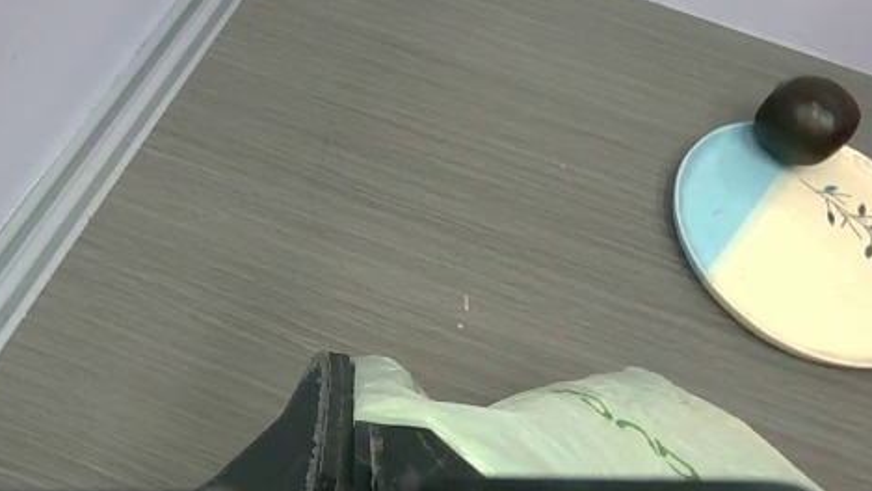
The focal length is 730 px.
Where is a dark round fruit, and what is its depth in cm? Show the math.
Location: (809, 114)
Endpoints: (775, 89), (835, 149)
Apparent size = sqrt((835 - 775)**2 + (149 - 89)**2) = 85 px
Physical size ~ 6.0 cm
Depth = focal length * physical size / apparent size = 730 * 6.0 / 85 = 51.5 cm
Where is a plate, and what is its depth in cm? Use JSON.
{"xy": [822, 255], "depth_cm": 51.2}
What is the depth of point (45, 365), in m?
0.41
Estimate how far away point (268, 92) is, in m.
0.53
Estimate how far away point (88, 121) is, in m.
0.55
